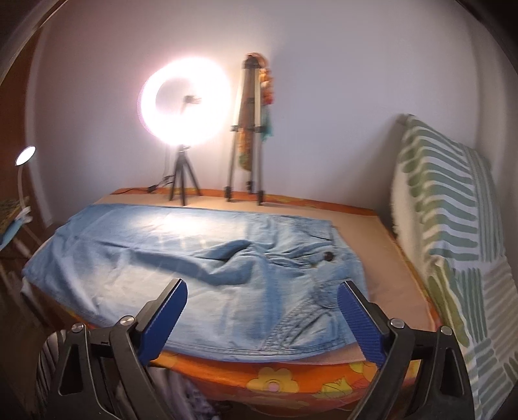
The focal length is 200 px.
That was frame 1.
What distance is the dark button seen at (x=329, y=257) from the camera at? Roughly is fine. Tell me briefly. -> That's 43 centimetres.
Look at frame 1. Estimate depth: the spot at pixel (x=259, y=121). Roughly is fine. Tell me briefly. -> Roughly 56 centimetres from the viewpoint.
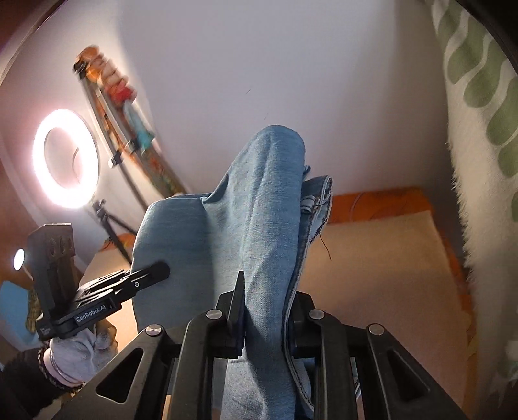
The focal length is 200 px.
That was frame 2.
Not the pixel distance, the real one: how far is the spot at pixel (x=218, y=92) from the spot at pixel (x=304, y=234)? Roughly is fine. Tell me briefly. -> Somewhere around 34 centimetres.
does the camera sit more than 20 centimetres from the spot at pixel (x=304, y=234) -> nope
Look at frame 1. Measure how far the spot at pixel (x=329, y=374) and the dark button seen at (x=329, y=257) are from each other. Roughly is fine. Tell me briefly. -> Roughly 26 centimetres.
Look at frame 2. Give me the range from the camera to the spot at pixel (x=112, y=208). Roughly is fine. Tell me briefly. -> Close to 58 centimetres.
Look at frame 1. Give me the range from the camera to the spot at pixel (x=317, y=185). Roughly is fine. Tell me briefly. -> It's roughly 76 centimetres from the lens.
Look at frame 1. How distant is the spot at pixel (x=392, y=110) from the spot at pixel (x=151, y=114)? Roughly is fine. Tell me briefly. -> Straight line: 90 centimetres.
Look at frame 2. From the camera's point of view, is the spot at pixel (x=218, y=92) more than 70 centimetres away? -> nope
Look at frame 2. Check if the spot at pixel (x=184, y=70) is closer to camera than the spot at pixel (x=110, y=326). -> nope
